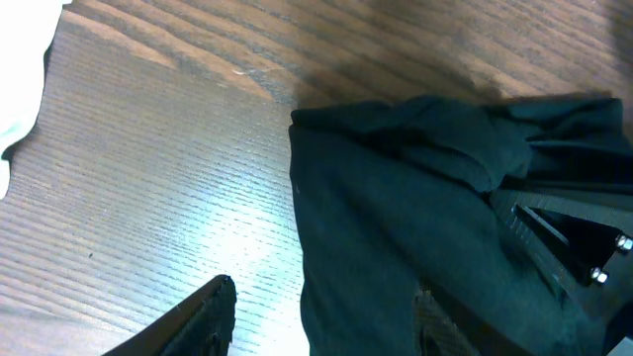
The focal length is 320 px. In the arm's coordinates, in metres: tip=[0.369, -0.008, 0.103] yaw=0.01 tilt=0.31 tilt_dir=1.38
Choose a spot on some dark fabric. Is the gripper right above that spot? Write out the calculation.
Dark fabric: pixel (399, 166)
Going straight down, the gripper lands at: (308, 211)
Gap right in the picture ~ 0.048 m
Gap up in the picture ~ 0.029 m
Picture right, in the arm's axes = (cos(yaw), sin(yaw)) = (cos(0.01), sin(0.01)) = (1.000, 0.010)
Picture up, in the arm's axes = (-sin(yaw), cos(yaw)) = (-0.010, 1.000)
Move = gap right * picture right + gap up * picture up = 0.048 * (1.000, 0.010) + 0.029 * (-0.010, 1.000) = (0.048, 0.029) m
Goal = tip + move = (0.369, -0.008) + (0.048, 0.029) = (0.417, 0.021) m
Distance to move = sqrt(0.048**2 + 0.029**2) = 0.056 m
Lined up (within 0.02 m)? 0.056 >= 0.02, so no
